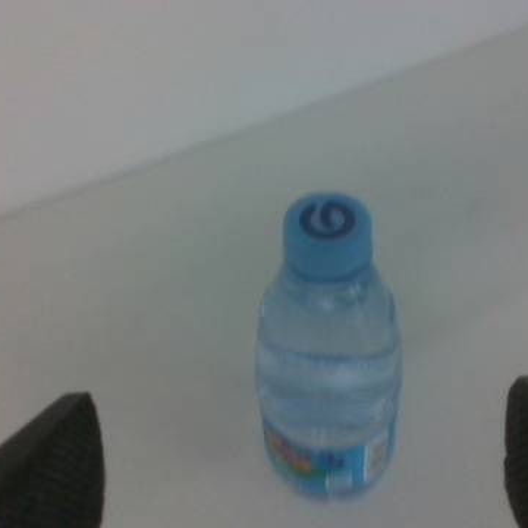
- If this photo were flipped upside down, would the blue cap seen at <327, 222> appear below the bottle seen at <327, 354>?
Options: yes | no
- yes
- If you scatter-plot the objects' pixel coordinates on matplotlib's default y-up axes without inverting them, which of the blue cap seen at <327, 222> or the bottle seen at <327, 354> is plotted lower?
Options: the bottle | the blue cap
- the blue cap
